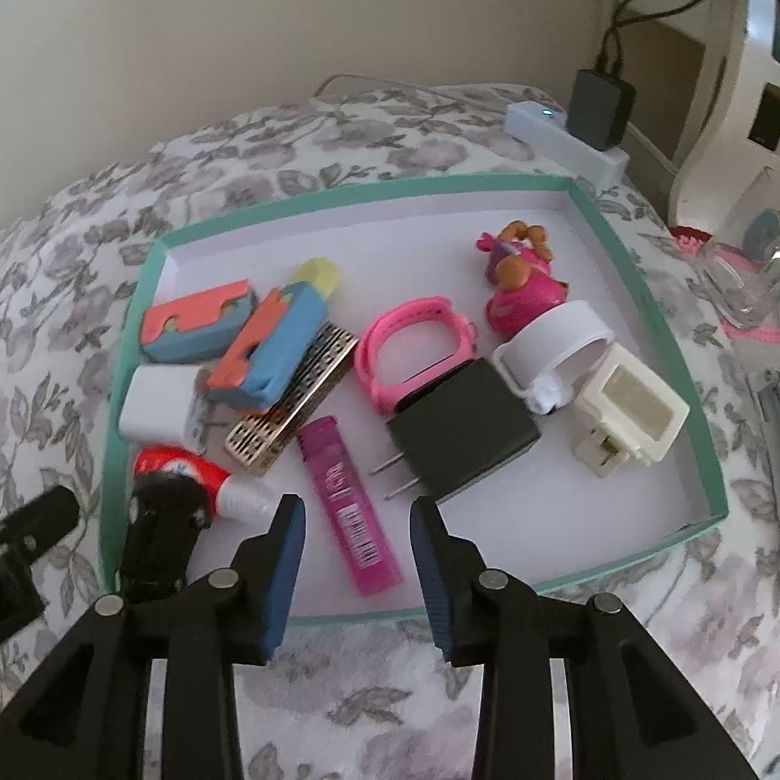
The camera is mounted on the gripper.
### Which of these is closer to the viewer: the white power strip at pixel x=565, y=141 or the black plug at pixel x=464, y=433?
The black plug

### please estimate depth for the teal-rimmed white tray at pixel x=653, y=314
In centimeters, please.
16.0 cm

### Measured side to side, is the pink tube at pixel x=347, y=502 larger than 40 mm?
No

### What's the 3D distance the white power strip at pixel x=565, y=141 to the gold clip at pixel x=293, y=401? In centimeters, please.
30.3 cm

